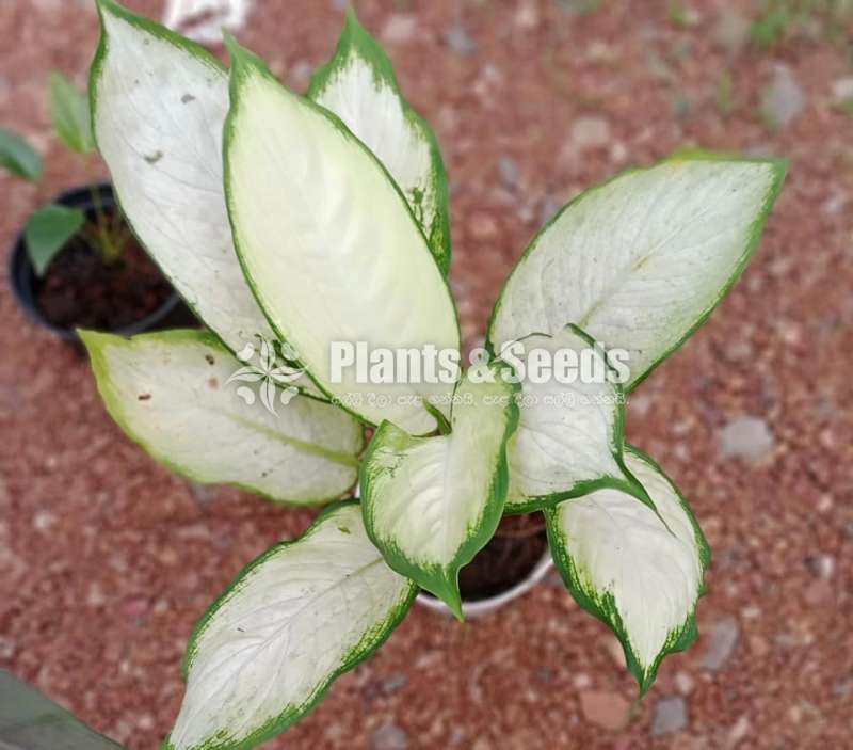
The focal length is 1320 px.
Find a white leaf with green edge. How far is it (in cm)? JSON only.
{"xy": [331, 244], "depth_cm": 62.6}
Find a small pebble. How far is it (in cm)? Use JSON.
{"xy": [783, 98], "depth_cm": 112.6}
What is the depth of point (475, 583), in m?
0.83
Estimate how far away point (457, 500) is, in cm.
60.1
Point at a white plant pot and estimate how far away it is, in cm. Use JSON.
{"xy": [494, 600], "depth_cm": 82.0}
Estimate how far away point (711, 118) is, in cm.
111.9
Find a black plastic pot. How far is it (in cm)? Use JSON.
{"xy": [30, 277], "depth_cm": 99.6}
